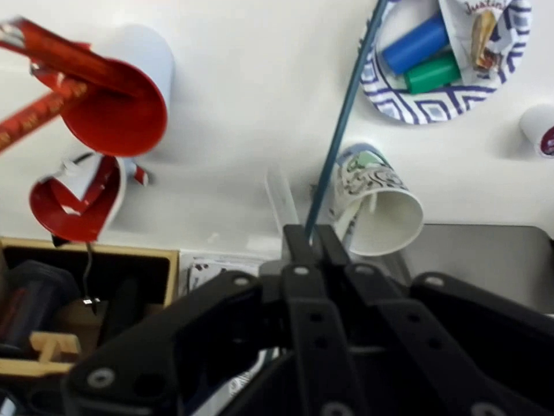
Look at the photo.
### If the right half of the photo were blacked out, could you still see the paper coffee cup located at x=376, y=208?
No.

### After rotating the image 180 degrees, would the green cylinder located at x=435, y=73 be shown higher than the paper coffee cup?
No.

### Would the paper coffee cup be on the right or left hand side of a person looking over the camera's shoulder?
Right.

